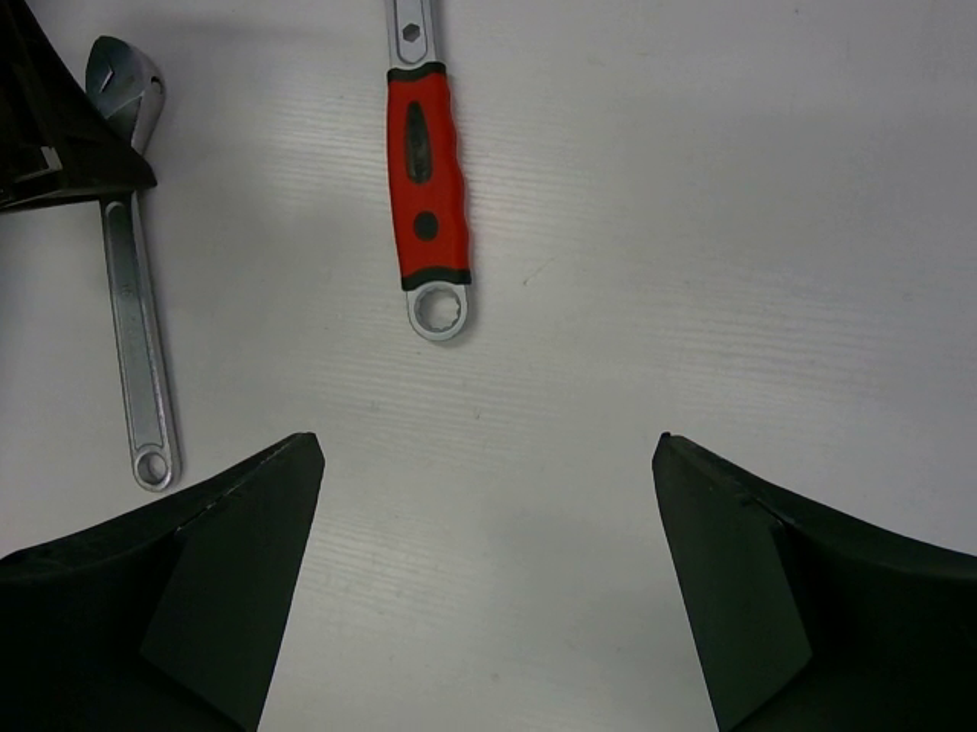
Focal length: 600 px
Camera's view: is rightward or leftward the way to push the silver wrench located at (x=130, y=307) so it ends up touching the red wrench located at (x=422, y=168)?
Rightward.
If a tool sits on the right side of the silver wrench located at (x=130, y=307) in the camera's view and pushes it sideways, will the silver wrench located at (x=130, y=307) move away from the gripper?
Yes.
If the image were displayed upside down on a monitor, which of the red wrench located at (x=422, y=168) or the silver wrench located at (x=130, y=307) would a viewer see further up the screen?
The silver wrench.
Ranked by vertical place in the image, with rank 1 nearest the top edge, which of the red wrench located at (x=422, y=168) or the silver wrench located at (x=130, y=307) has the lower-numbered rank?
The red wrench.
